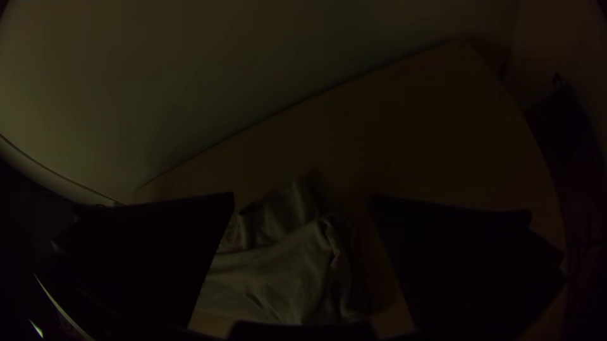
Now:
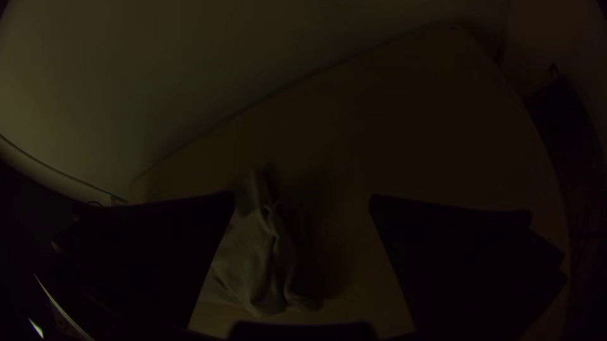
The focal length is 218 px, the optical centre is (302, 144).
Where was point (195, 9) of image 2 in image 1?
[202, 25]
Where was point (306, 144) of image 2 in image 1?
[314, 164]
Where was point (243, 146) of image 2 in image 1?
[250, 162]
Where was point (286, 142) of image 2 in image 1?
[294, 160]
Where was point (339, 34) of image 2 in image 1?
[348, 51]
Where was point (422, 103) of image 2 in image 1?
[430, 124]
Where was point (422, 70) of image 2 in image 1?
[430, 90]
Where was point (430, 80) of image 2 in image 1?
[438, 101]
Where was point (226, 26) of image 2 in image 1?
[234, 42]
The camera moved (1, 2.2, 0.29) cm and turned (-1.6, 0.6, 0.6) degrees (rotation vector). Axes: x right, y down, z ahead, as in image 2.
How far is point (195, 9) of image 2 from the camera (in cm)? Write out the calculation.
In image 1: (202, 25)
Lens distortion: too large to triangulate
Depth ≈ 26.5 cm
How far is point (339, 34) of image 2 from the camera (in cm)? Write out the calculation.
In image 1: (348, 51)
Lens distortion: too large to triangulate
Depth ≈ 36.3 cm
